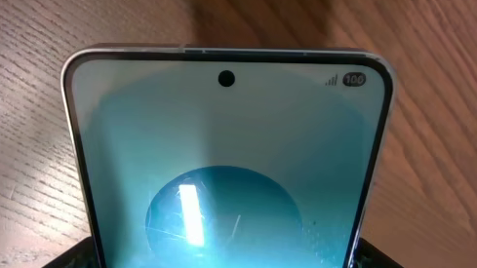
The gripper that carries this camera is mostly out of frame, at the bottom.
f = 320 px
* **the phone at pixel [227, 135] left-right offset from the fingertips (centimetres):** right: 0.3
